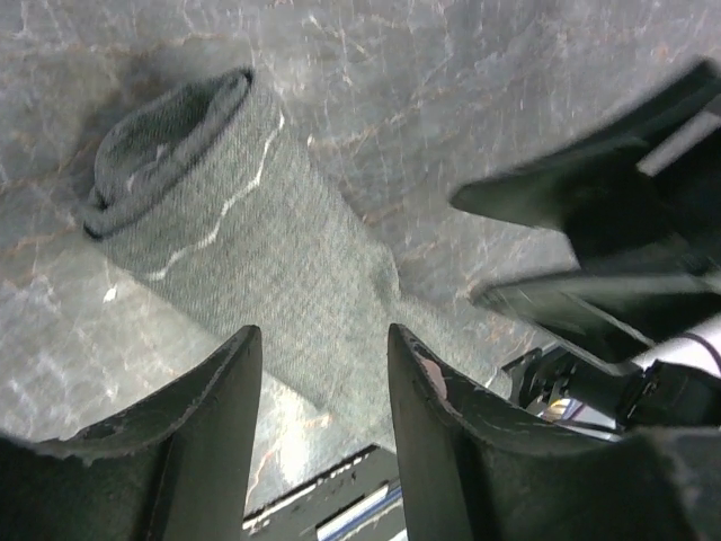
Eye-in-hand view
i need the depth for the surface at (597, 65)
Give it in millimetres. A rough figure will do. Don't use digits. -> three hundred sixty-eight millimetres
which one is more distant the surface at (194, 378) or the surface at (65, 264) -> the surface at (65, 264)
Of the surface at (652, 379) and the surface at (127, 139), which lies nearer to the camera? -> the surface at (127, 139)
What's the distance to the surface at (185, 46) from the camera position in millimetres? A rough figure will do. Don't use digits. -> one hundred sixty-seven millimetres
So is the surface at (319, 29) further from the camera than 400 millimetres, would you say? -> no
